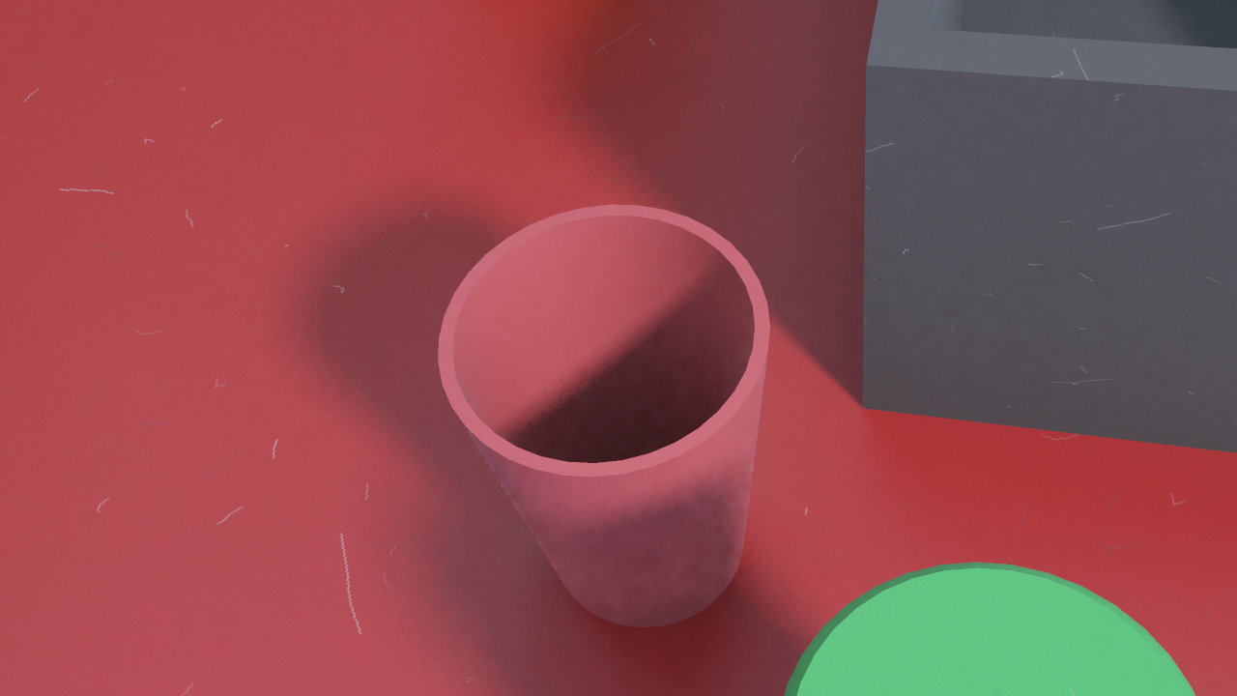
Now find how far the point at (1018, 236) is from the cup at (617, 383). Answer in cm.
Answer:
9.8
Can you tell me which is farther away, the point at (996, 21) or the point at (465, 447)?
Answer:
point at (996, 21)
From the camera's point of view, is the point at (340, 322) or the cup at (617, 383) farther away?
Answer:
point at (340, 322)
From where this photo was taken, how far away is the point at (1043, 49) (cm)?
Answer:
29.1
The point at (1165, 328): more than 14 cm from the lens or not? Write 1 for yes and 0 for no.
Answer:
1
From the viewpoint of this shot, is the point at (1115, 376) under 70 cm away? Write 1 for yes and 0 for no.
Answer:
1
Quick one: depth of the point at (1018, 236) (cm)?
Answer:
32.4
